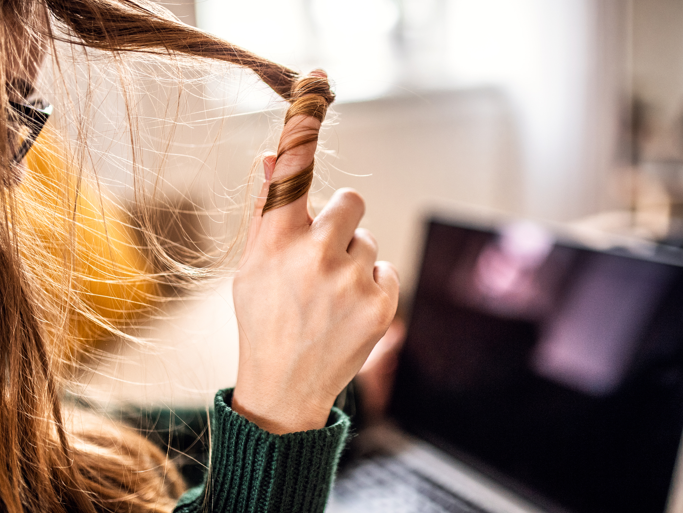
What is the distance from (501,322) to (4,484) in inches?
21.5

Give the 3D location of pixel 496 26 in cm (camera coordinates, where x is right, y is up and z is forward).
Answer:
(60, 89, 214)

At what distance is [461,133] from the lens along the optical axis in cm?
203

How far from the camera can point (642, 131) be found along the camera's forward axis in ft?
7.62

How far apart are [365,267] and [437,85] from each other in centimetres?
169

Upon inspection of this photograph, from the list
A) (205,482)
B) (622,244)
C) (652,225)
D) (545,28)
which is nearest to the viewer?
(205,482)

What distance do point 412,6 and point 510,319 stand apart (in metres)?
1.72

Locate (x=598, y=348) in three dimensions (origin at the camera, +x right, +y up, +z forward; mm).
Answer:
(277, -99, 602)

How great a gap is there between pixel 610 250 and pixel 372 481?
41 centimetres

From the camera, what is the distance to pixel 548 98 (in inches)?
87.7

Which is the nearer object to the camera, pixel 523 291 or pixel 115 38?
pixel 115 38

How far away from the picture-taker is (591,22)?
2.21 metres

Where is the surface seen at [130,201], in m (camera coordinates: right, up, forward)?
(-0.22, 0.06, 0.58)

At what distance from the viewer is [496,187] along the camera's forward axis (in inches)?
88.0

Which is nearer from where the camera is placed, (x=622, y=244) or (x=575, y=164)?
(x=622, y=244)

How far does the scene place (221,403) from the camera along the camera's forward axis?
1.47ft

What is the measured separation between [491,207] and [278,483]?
1.96m

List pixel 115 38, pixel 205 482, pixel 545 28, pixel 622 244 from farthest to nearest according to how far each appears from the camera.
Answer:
pixel 545 28 → pixel 622 244 → pixel 205 482 → pixel 115 38

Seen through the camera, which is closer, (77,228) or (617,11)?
(77,228)

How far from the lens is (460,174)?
80.8 inches

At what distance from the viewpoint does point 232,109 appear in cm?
52

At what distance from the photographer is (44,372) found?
452 millimetres

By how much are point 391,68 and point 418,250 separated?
4.57 feet
